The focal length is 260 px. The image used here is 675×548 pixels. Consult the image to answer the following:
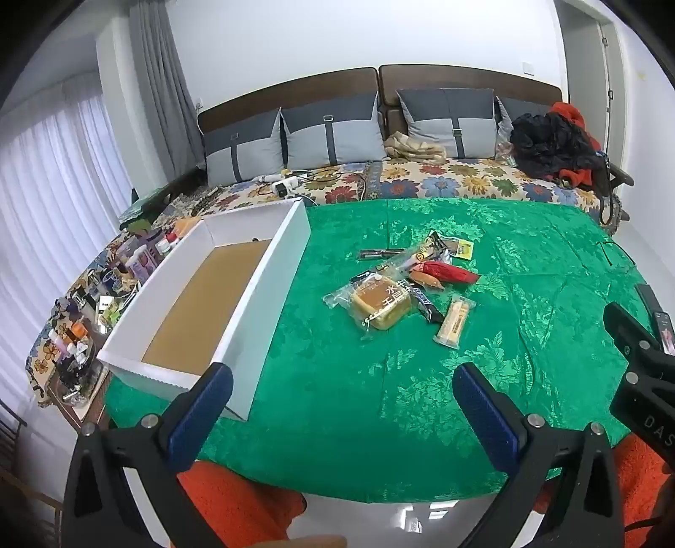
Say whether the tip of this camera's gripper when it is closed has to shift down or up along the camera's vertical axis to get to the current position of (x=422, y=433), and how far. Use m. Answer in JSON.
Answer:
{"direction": "down", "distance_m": 0.141}

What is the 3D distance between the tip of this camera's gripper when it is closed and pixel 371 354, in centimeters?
25.3

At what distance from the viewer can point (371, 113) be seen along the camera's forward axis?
3.904ft

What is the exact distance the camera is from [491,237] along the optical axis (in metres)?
0.525

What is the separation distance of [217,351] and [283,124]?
1.505 meters

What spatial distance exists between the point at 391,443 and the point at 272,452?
0.152 meters

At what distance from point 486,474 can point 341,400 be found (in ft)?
0.714

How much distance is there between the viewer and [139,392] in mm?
364

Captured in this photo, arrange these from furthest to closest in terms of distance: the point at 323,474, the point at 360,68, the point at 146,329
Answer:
1. the point at 360,68
2. the point at 146,329
3. the point at 323,474

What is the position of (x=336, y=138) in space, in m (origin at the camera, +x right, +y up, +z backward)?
(-0.025, 0.810, -1.222)

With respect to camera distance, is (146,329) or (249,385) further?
(146,329)

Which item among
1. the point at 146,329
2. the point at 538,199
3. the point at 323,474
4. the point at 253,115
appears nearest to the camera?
the point at 323,474

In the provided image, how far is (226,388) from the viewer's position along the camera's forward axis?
10.3 centimetres

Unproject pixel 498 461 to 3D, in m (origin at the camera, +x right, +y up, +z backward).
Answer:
(0.053, -0.058, -0.062)

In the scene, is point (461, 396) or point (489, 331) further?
point (489, 331)

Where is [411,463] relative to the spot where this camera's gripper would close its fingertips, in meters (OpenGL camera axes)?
(0.083, -0.169, -0.119)

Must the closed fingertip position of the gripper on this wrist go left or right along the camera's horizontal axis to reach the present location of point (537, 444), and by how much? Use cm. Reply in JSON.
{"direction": "right", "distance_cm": 6.0}

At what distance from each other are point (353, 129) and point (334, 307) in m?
1.167

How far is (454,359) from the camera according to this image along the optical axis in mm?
337

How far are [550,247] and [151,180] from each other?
214.1cm

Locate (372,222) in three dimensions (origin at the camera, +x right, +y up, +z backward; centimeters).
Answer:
(7.9, 17.2, -64.2)

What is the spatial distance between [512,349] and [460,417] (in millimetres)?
137

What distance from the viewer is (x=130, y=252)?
0.768 metres

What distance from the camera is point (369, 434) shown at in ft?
0.939

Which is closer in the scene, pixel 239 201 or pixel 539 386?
pixel 539 386

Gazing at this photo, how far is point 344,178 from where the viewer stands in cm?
112.9

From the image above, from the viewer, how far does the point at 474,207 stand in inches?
24.86
